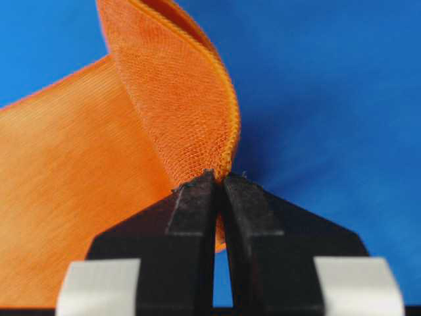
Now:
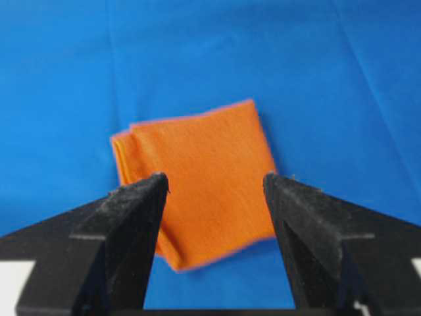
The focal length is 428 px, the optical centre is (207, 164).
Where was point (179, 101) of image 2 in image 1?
out of view
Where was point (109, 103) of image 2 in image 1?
out of view
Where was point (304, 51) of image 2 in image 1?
out of view
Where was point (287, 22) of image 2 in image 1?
out of view
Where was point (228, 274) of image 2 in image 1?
out of view
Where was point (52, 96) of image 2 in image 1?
out of view
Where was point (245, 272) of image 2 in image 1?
out of view
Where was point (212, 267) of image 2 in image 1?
out of view
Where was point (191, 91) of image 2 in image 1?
out of view
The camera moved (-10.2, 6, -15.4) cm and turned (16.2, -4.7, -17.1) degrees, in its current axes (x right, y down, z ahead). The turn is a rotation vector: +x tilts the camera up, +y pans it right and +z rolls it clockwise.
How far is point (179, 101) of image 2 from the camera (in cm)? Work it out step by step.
Match in image 1: out of view, so can't triangulate
Depth ≈ 44.7 cm
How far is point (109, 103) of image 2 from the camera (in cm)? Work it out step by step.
Match in image 1: out of view, so can't triangulate
Depth ≈ 45.0 cm
